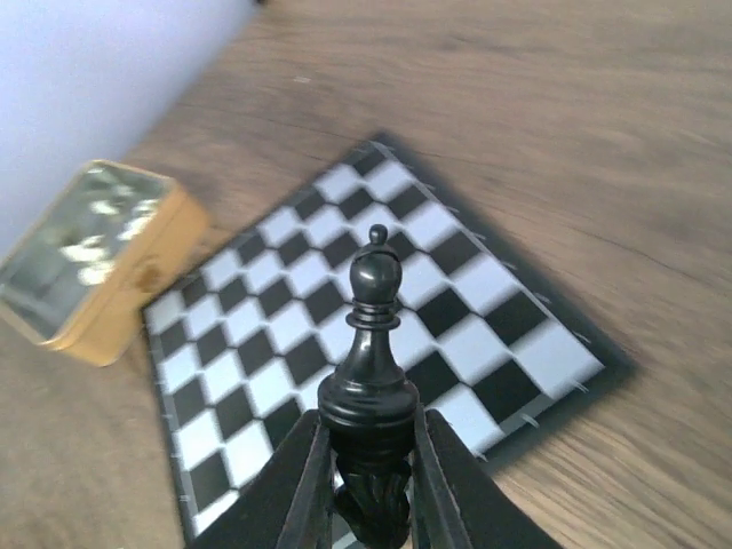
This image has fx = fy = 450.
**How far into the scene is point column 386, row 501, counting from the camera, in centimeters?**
8.5 cm

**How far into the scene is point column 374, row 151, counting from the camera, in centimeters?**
38.9 cm

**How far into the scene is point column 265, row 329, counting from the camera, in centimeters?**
33.7 cm

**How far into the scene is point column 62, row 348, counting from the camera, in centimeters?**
37.2 cm

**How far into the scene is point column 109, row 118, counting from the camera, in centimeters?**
63.9 cm

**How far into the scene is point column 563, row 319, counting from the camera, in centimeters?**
25.5 cm

